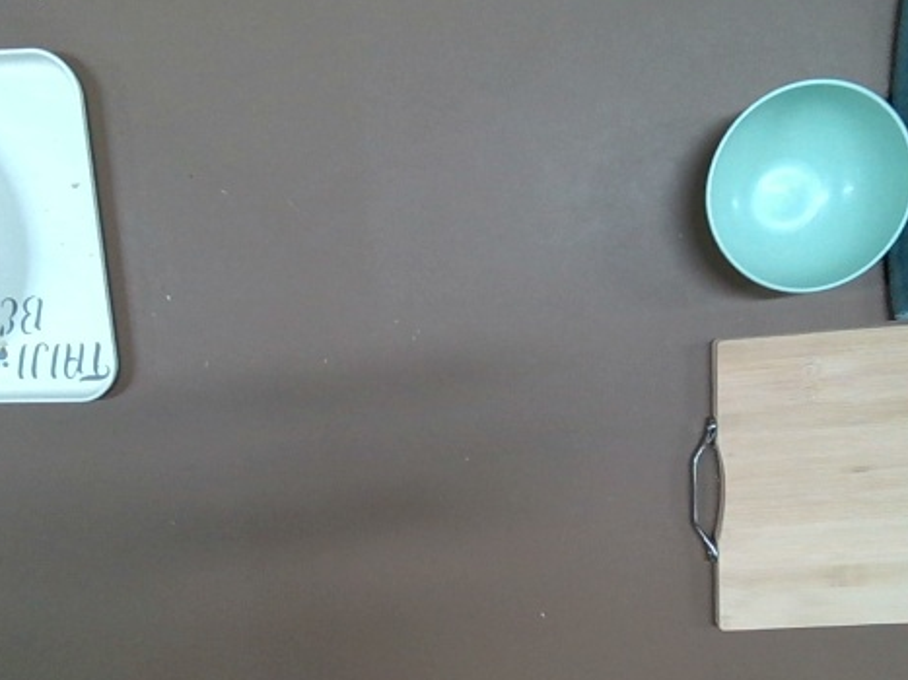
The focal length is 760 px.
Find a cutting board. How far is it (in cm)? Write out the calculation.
Location: (885, 484)
Endpoints: (889, 326), (901, 623)
Size in the image = √((901 - 889)² + (623 - 326)²) = 297 px
True size ≈ 23.6 cm
Distance from the camera = focal length · true size / size in the image = 760 · 23.6 / 297 = 60.4 cm
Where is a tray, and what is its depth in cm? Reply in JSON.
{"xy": [2, 113], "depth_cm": 56.5}
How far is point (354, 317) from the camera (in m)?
0.582
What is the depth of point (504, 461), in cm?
59.9
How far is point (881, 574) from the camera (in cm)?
58.4
